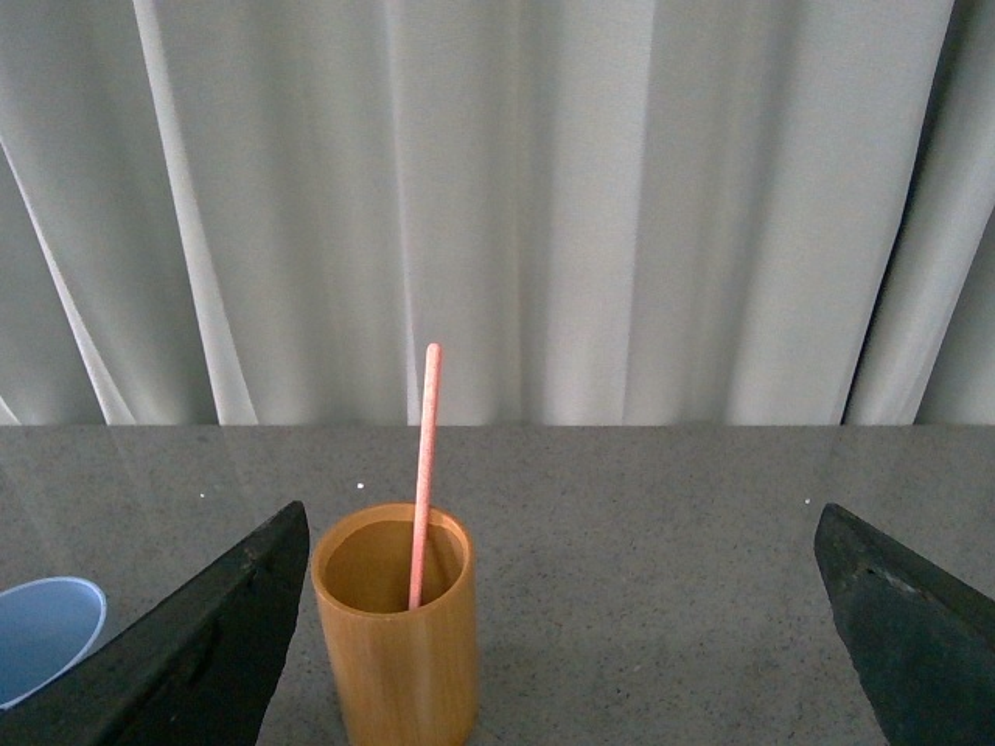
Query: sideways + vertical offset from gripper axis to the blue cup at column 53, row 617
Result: 24.9 cm to the left; 20.7 cm down
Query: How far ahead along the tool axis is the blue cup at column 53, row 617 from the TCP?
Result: about 14.6 cm
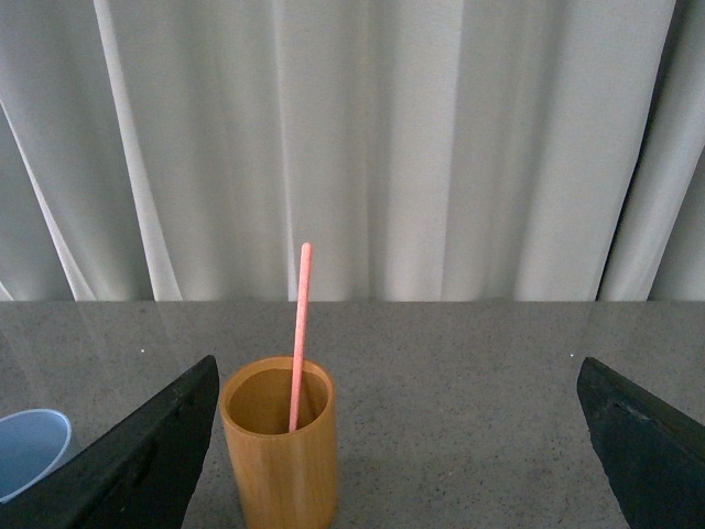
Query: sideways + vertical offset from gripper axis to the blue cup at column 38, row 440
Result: 24.7 cm to the left; 20.6 cm down
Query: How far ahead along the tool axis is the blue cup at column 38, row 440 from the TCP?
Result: about 14.3 cm
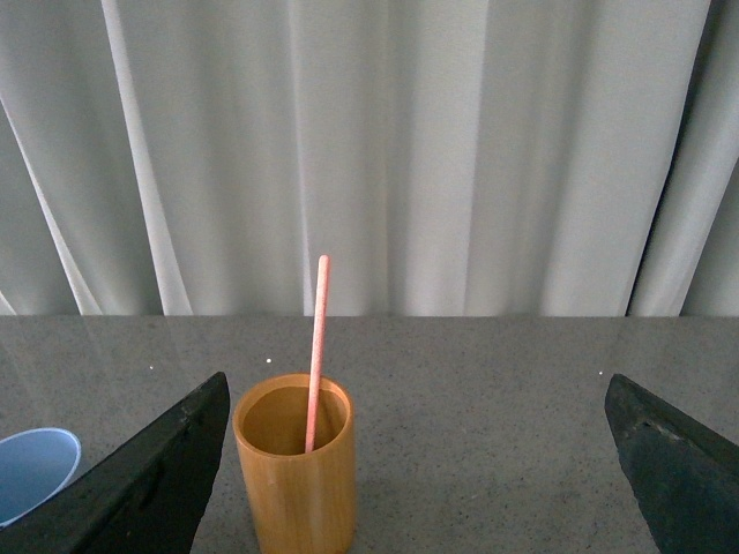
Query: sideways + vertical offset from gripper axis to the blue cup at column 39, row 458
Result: 24.8 cm to the left; 20.6 cm down
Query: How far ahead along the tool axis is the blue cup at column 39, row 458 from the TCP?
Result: about 14.5 cm
